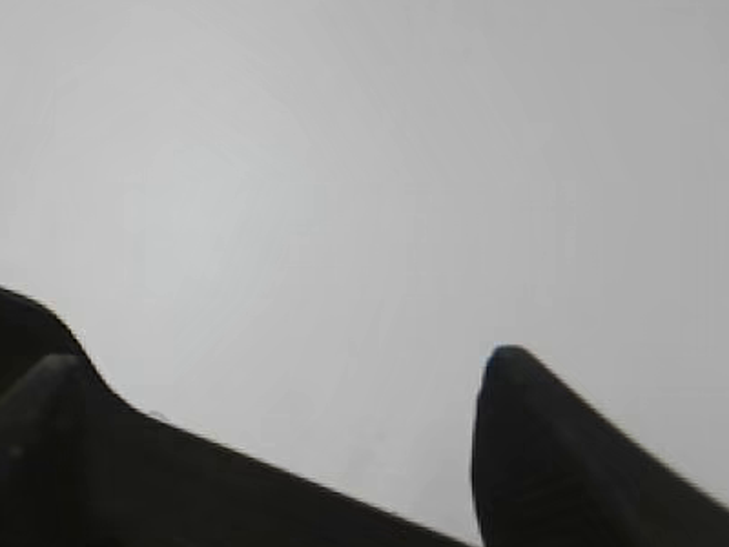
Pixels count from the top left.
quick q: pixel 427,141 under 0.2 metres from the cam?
No.
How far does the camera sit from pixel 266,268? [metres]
Its depth is about 0.330 metres.
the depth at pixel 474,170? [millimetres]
The camera is 346 millimetres from pixel 474,170.
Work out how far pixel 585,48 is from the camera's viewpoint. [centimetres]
Close to 36.5 centimetres.
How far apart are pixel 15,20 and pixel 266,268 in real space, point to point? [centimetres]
Straight line: 15.3 centimetres.
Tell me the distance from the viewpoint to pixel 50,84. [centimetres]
About 35.1 centimetres.
